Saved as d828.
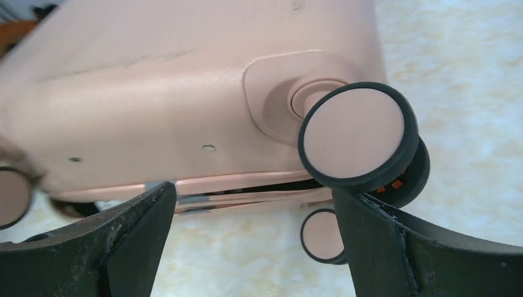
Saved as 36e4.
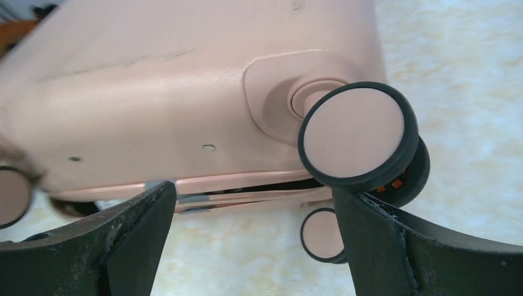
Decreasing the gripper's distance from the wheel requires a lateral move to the right.
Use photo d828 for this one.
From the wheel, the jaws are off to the left as seen in the photo.
